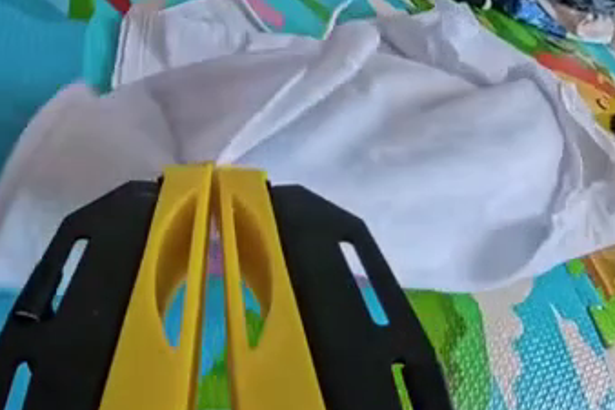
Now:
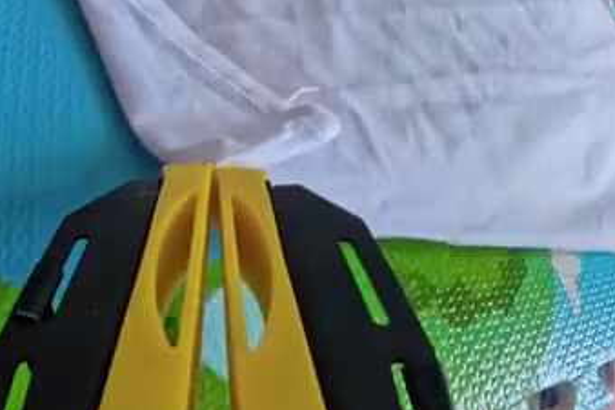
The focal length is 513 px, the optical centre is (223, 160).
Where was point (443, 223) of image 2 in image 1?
hidden
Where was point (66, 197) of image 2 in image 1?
hidden
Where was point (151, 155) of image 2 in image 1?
hidden
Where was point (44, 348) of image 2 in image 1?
on the gripper
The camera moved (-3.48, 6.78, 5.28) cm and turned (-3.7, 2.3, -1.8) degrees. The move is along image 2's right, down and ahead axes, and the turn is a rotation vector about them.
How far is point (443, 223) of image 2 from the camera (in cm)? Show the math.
Match in image 1: hidden, so can't triangulate
Depth ≈ 25.6 cm
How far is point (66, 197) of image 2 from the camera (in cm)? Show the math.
Match in image 1: hidden, so can't triangulate
Depth ≈ 19.2 cm
